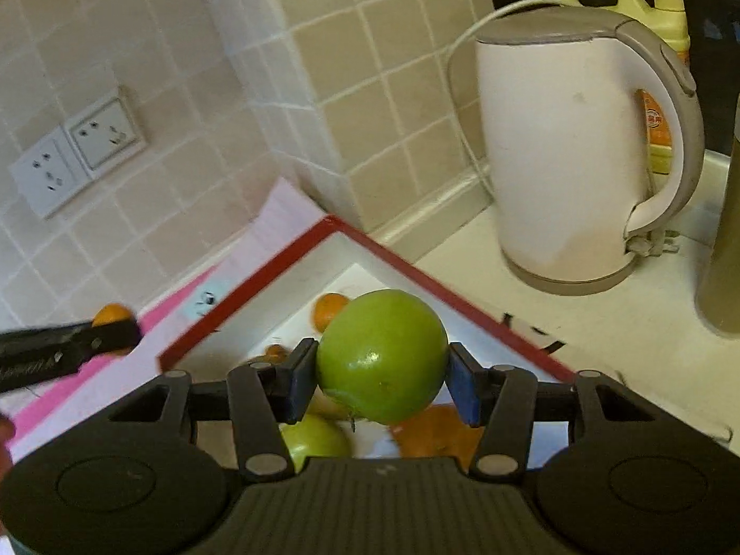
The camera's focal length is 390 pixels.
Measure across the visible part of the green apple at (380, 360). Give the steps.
Actual span ~ 4.4 cm
Edge pixels: (339, 405), (430, 308)
Span in the image = sqrt((430 - 339)**2 + (405 - 308)**2) = 133 px
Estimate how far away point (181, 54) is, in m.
0.386
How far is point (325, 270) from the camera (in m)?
0.386
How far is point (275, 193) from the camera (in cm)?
45.6
